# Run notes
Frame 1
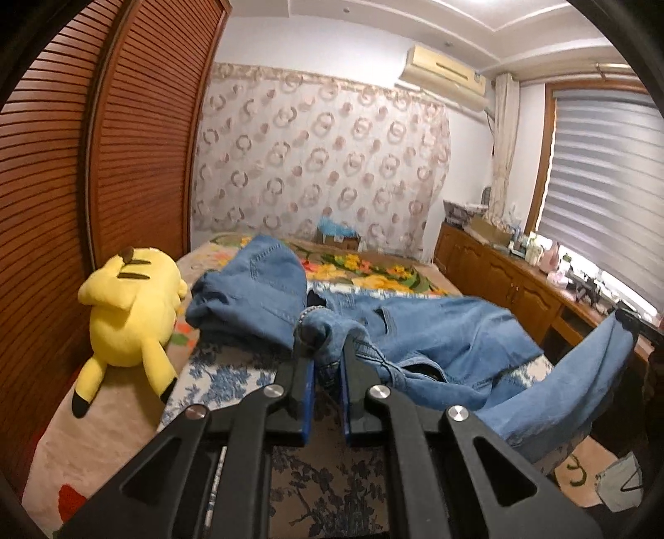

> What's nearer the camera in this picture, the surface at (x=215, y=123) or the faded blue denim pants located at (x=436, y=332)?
the faded blue denim pants located at (x=436, y=332)
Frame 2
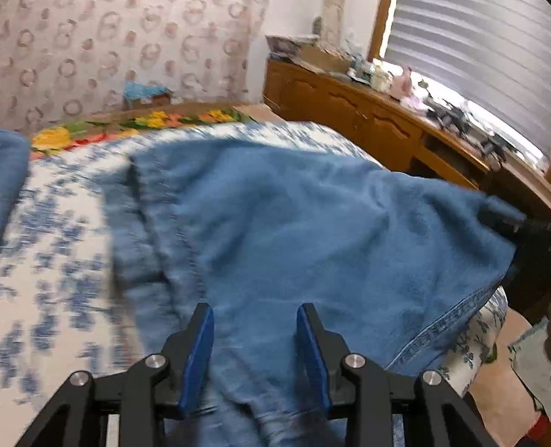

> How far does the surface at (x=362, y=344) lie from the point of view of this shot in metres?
0.13 metres
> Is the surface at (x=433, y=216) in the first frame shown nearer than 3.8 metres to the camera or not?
yes
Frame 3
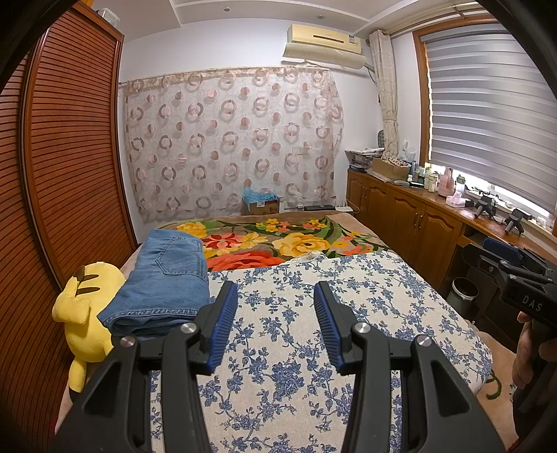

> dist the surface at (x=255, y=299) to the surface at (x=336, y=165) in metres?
2.15 metres
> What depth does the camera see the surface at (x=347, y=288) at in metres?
0.45 metres
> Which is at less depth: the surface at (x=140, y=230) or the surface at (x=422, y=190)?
the surface at (x=422, y=190)
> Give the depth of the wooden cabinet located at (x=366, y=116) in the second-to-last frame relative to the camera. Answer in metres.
1.37 metres
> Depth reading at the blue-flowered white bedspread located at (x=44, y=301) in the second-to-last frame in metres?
0.14 metres
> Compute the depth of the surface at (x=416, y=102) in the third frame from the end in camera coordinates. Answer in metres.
1.81 metres
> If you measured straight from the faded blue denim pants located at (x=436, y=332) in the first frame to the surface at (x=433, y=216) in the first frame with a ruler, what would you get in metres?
2.18 metres
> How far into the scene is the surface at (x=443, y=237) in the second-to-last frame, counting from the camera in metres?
0.19 metres
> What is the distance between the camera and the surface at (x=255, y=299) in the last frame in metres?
0.43 metres
